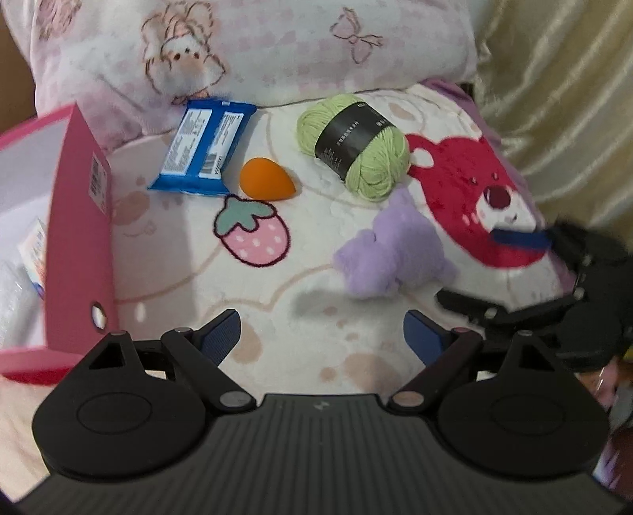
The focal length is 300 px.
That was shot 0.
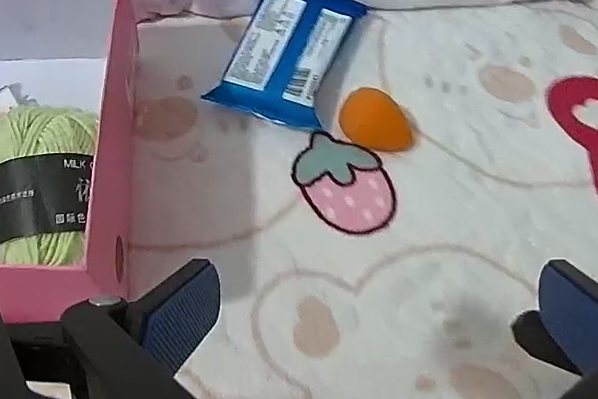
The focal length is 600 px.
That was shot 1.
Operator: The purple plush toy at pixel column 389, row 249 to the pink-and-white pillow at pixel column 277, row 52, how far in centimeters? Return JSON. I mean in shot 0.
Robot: {"value_cm": 25.1}
